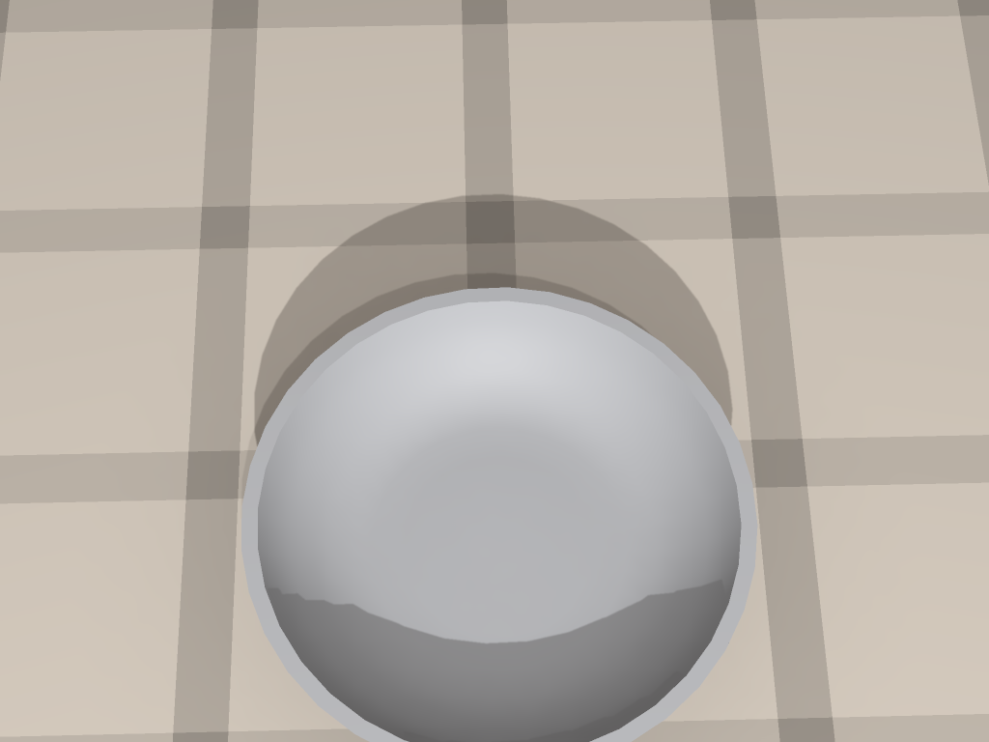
From the viewpoint of this photo, the bowl @ (498, 525) is 13.1 inches away.
Measured in 3D, the distance from the spot at (470, 642) to the bowl @ (498, 525) is 1.0 inches.
The depth of the spot at (791, 462) is 13.5 inches.
The photo places the spot at (617, 669) at a depth of 12.5 inches.
The distance from the camera to the spot at (470, 642) comes out to 12.7 inches.
